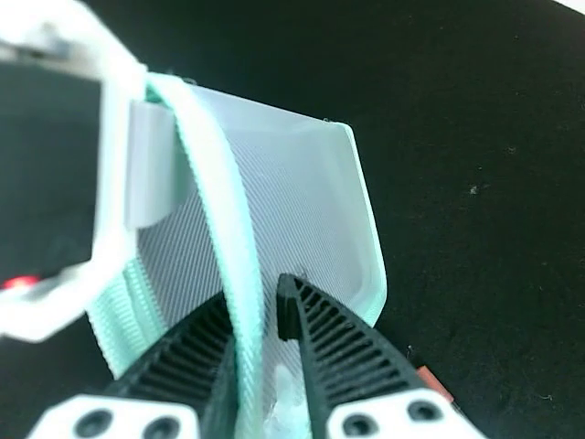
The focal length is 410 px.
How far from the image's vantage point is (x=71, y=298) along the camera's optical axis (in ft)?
0.204

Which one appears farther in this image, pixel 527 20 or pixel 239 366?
pixel 527 20

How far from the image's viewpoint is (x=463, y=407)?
10.47 inches

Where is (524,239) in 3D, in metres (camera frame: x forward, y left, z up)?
(0.308, -0.175, -0.019)

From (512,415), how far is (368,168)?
202 mm

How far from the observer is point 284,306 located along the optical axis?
122mm

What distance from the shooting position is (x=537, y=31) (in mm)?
339

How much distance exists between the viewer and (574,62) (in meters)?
0.331

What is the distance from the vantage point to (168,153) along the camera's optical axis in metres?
0.083

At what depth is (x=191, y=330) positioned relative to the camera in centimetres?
10.2

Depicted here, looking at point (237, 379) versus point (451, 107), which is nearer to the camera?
point (237, 379)

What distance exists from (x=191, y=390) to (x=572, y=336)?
0.935 feet

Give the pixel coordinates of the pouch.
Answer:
(292, 202)

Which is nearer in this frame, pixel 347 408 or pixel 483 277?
pixel 347 408

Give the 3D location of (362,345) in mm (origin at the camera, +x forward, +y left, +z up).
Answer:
(97, -17, -31)

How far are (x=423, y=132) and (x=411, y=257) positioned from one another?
0.117 m

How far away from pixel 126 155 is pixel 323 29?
0.385 meters

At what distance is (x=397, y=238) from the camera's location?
323 mm
